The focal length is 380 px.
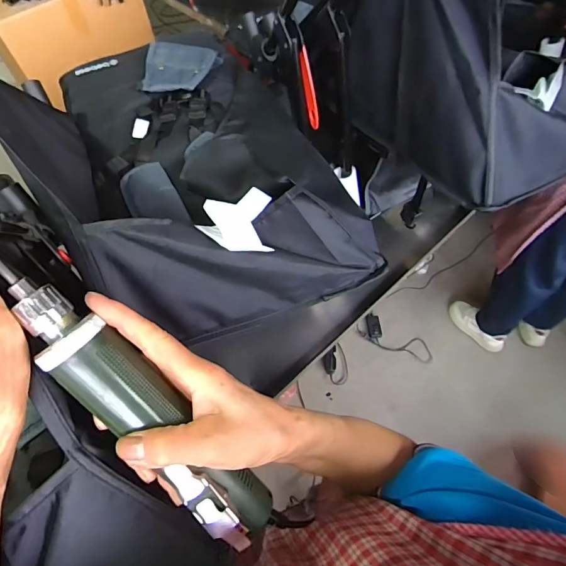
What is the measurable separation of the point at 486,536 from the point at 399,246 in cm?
89.6

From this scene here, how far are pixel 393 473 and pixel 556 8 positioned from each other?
1.27 metres

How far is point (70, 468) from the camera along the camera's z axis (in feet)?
0.86

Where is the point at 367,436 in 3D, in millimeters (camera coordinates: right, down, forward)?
(77, 140, 350)

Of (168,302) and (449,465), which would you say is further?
(168,302)

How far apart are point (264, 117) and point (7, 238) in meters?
0.46

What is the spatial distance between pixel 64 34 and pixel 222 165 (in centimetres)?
168.2

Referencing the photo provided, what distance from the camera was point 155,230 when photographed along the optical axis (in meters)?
0.38

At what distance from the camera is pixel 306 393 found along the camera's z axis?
1.54m

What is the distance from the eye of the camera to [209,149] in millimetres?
619

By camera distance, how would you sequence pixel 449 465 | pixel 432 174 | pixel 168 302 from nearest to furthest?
pixel 449 465 → pixel 168 302 → pixel 432 174

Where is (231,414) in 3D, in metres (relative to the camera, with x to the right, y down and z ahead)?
(-0.033, 0.082, 0.240)

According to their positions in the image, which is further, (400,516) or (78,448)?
(400,516)

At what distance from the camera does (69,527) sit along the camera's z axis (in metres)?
0.27

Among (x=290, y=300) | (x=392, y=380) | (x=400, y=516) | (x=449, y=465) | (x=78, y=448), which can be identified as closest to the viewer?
(x=78, y=448)

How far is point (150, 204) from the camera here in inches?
22.23

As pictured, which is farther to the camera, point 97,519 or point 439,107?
point 439,107

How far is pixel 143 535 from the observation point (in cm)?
29.3

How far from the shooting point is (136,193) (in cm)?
58.3

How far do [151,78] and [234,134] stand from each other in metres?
0.22

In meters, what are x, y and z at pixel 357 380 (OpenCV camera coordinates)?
(0.303, 0.395, 1.554)

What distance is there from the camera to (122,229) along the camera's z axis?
36.9cm

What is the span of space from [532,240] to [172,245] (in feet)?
3.75
